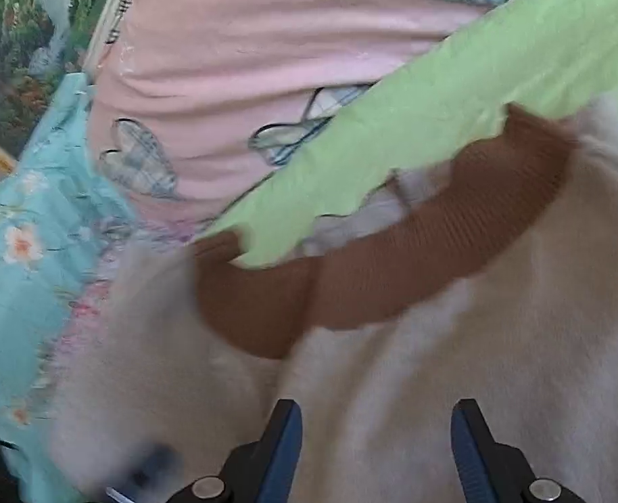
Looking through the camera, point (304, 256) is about 36 cm away.
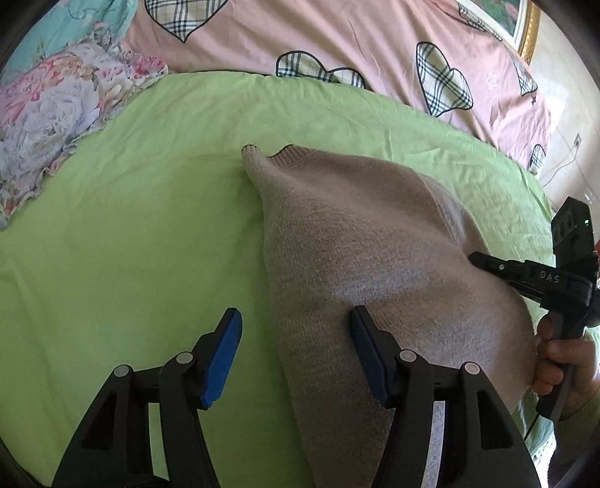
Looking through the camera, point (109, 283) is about 13 cm away.
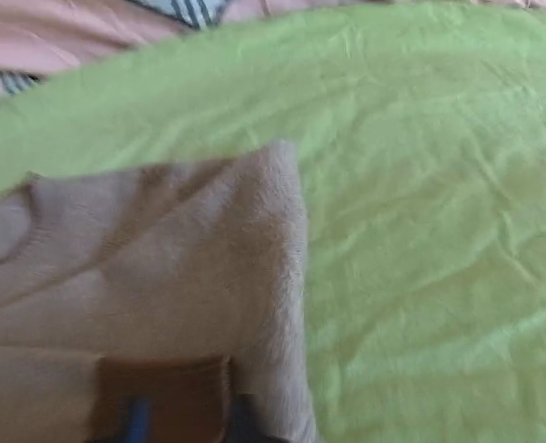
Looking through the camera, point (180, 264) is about 20 cm away.
